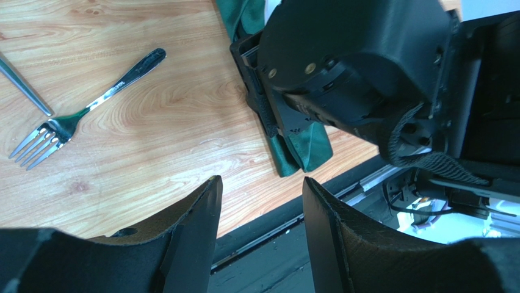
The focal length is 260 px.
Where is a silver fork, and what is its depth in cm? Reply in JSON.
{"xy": [51, 135], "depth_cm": 23.2}
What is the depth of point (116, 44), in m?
0.258
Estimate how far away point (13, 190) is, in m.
0.228
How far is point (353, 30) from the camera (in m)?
0.092
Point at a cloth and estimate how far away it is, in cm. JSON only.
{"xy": [300, 151], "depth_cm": 34.7}
